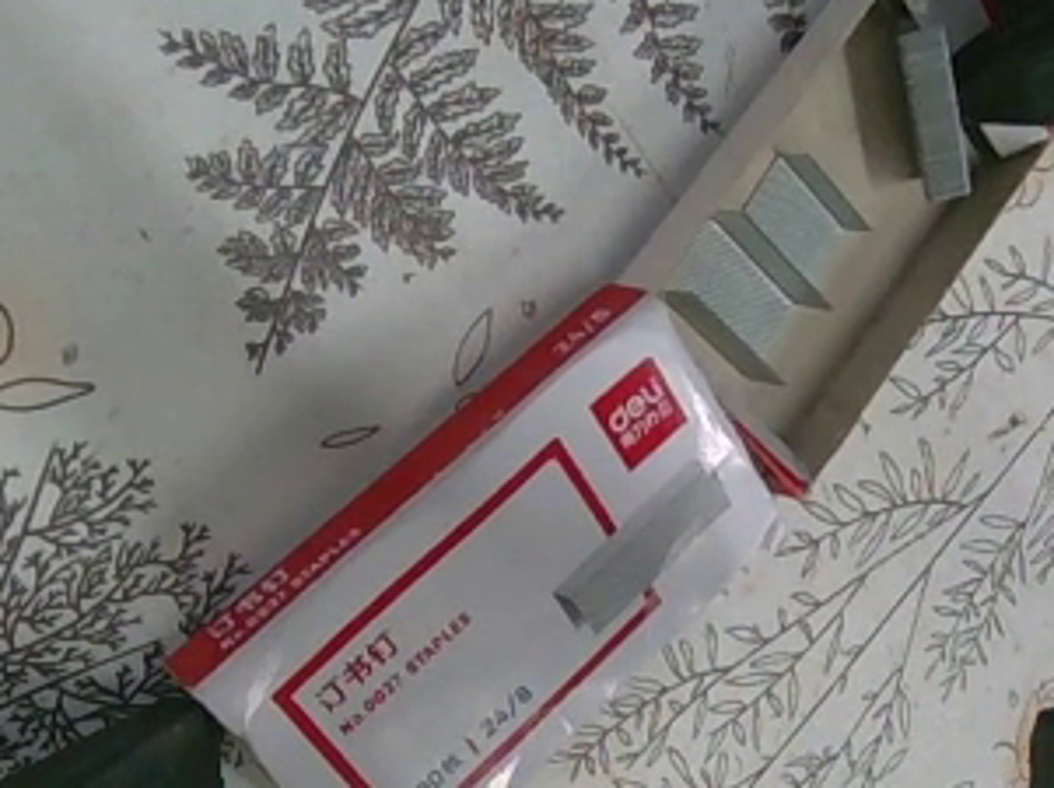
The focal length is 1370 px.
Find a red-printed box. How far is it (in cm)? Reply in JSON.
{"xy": [463, 614], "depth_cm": 15.5}
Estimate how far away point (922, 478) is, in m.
0.209
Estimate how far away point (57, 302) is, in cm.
13.2
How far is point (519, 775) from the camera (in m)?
0.164
